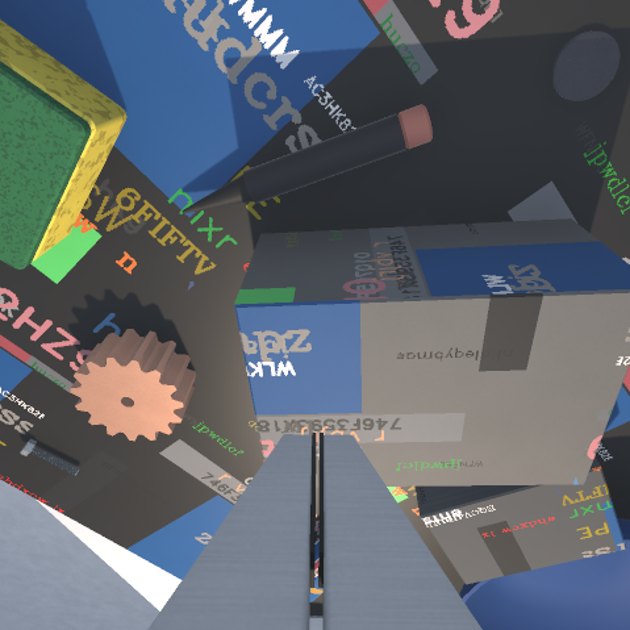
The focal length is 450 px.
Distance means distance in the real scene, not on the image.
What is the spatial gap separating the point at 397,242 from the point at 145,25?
113 mm

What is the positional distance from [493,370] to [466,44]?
10.7 centimetres

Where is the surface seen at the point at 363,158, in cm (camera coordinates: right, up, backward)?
(1.7, 5.5, -15.7)

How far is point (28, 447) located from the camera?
25.4 centimetres

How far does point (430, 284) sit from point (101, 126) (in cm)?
11.7

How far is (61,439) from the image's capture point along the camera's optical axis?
258mm

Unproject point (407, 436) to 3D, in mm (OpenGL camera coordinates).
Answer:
(33, -44, -163)

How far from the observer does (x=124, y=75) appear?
0.516ft

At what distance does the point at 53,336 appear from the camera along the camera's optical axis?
21.9 cm

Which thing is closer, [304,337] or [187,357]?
[304,337]

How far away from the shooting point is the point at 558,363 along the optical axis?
0.470ft

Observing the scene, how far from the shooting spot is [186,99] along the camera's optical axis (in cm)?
16.1

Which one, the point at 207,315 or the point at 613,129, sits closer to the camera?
the point at 613,129

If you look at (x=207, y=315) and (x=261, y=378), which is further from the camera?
(x=207, y=315)

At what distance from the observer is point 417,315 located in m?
0.14

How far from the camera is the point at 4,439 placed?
0.853ft

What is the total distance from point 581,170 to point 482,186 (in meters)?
0.04

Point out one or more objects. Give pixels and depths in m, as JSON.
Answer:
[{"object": "gear", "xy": [134, 386], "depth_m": 0.204}, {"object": "coin", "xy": [585, 66], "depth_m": 0.148}, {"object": "bolt", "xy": [48, 457], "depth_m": 0.259}, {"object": "bowl", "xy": [589, 608], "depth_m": 0.313}, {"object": "marker", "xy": [324, 159], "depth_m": 0.158}, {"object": "box", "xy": [443, 346], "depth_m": 0.142}]
